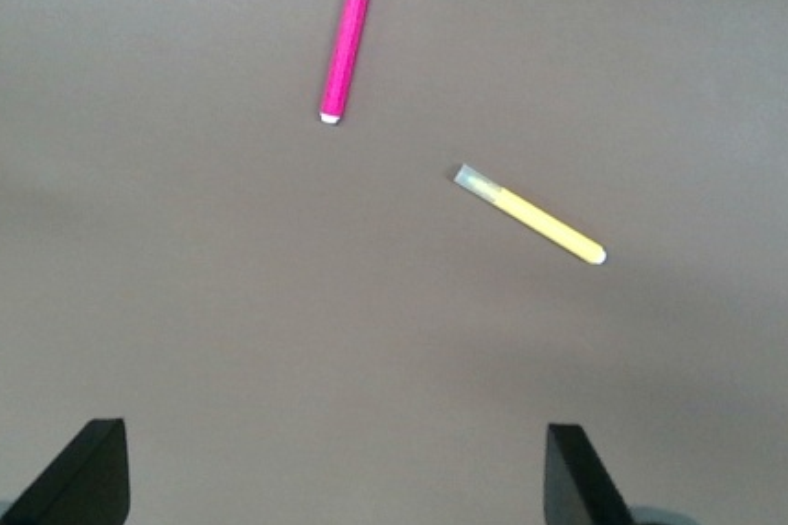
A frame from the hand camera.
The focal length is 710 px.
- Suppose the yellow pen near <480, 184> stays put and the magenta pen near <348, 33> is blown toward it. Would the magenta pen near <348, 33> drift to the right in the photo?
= yes
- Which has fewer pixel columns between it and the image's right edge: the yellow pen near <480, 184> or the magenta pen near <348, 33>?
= the yellow pen
